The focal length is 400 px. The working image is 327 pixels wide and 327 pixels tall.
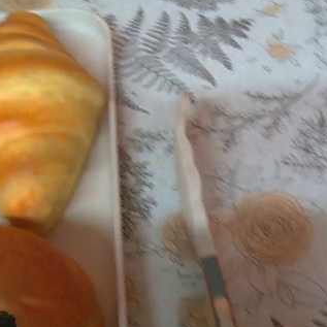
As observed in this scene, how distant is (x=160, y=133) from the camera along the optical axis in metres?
0.234

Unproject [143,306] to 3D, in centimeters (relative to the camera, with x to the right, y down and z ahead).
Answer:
(-0.9, 6.5, 17.8)

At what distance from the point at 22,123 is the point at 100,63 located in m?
0.089

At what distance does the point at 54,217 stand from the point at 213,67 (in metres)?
0.139

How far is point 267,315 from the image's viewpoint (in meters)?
0.170

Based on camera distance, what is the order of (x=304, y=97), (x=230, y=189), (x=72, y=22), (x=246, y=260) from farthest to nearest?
(x=72, y=22)
(x=304, y=97)
(x=230, y=189)
(x=246, y=260)

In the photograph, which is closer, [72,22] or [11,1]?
[72,22]

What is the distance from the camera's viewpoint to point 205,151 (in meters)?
0.225

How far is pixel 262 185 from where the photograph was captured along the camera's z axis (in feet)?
0.686

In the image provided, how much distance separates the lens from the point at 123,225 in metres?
0.201

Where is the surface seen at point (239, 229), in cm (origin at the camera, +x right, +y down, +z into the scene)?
(3.8, 3.3, 19.5)

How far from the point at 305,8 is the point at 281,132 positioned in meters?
0.119

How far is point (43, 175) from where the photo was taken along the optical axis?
0.188 meters

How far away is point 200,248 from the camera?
0.168m

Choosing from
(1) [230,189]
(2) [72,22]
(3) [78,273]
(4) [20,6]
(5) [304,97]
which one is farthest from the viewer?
(4) [20,6]

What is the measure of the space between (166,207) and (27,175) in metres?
0.068

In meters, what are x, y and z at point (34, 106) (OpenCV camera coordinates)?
(-0.059, -0.026, 0.193)

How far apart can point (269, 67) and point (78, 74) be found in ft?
0.406

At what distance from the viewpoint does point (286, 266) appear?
0.599 feet

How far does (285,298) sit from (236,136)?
95 millimetres

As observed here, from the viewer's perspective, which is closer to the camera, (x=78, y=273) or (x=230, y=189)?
(x=78, y=273)

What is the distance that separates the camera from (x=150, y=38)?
0.283m

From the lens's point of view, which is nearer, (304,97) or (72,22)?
(304,97)
